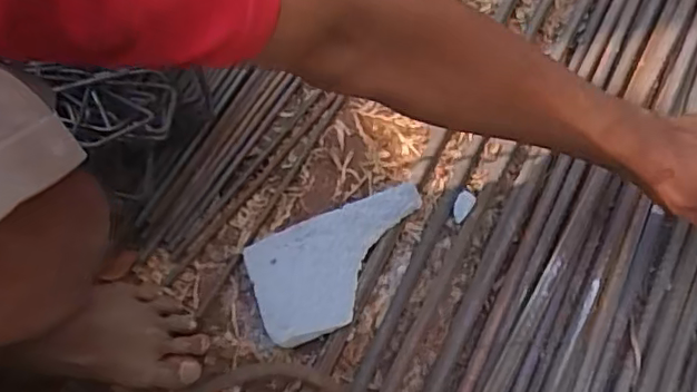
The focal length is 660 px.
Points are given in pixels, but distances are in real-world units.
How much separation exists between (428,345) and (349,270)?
0.10m

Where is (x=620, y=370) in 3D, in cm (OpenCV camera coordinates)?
(22.6, 14.5, 54.6)

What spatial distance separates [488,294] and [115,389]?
1.153 ft

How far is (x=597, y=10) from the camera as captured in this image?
2.391 ft

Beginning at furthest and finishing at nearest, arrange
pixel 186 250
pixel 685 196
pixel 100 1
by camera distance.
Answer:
pixel 186 250 > pixel 685 196 > pixel 100 1

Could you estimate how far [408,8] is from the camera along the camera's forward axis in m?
0.36

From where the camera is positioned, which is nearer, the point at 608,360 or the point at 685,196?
the point at 685,196

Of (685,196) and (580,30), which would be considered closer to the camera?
(685,196)

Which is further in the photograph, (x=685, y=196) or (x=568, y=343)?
(x=568, y=343)

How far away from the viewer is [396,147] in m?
0.68

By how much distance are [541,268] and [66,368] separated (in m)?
0.43

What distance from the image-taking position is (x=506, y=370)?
550 mm

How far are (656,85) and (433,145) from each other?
238 mm

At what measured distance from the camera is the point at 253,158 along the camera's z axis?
68.9 cm

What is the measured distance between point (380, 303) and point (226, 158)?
222 mm

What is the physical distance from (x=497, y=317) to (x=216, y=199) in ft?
0.98

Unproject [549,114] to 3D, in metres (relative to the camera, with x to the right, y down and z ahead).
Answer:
(0.129, -0.052, 0.421)

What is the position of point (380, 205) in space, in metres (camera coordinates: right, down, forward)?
(0.030, 0.009, 0.613)

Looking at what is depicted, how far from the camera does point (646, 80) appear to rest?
2.223ft

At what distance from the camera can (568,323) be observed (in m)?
0.57

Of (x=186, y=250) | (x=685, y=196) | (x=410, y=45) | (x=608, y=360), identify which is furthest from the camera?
(x=186, y=250)

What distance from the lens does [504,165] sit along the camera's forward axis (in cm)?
64.9

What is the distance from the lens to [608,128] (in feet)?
1.45
